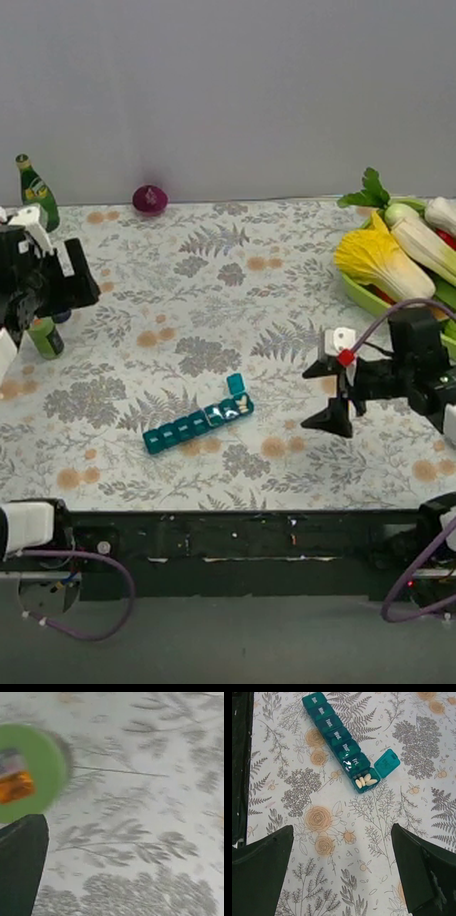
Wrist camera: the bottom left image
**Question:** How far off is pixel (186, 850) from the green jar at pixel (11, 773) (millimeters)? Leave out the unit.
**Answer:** 164

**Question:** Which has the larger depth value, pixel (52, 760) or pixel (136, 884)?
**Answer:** pixel (136, 884)

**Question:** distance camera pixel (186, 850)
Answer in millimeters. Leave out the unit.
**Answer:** 332

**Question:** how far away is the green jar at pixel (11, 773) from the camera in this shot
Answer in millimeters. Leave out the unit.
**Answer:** 217

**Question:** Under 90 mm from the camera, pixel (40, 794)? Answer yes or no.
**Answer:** no

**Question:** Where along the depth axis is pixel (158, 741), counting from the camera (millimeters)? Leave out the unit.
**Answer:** 319

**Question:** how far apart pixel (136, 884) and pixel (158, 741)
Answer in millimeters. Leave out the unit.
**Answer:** 109

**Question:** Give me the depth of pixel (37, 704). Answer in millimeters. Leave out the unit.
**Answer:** 313

